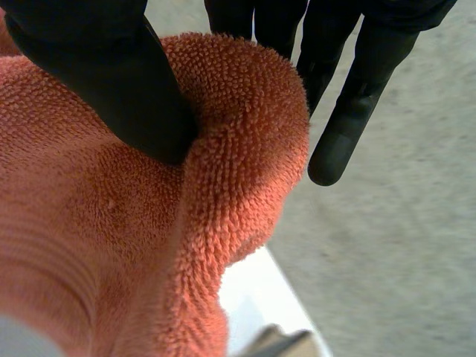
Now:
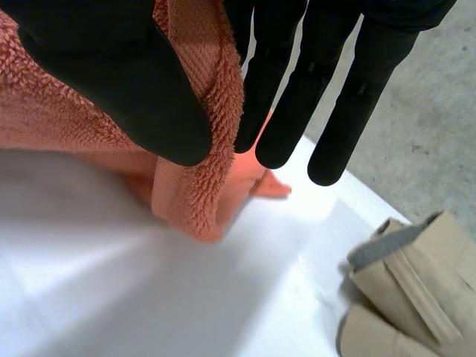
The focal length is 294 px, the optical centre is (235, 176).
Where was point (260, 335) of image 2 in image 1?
out of view
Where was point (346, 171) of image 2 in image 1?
[269, 254]
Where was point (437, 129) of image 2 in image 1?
[342, 247]
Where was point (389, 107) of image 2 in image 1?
[314, 217]
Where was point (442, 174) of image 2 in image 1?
[336, 282]
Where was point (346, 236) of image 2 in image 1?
[239, 331]
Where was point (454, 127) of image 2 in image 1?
[354, 250]
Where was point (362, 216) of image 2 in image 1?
[262, 308]
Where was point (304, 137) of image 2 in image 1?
hidden
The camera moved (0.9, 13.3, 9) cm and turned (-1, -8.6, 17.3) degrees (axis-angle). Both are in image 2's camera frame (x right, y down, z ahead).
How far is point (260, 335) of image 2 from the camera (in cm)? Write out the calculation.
Same point in image 1: out of view, so can't triangulate
Depth ~ 17.4 cm
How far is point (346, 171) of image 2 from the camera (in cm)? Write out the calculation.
Same point in image 1: (269, 254)
Lens distortion: small
Without the rotation = (269, 254) rotated by (1, 8.6, -17.3) degrees = (336, 230)
Parallax in y = 230 - 171 = 59 px
Pixels from centre = 230 - 176 = 54 px
Depth = (focal length * move down - pixels from centre * move ahead) / parallax = (294 * 13.3 - 54 * 9) / 59 = (3910.2 - 486) / 59 = 3424.2 / 59 = 58.0 cm
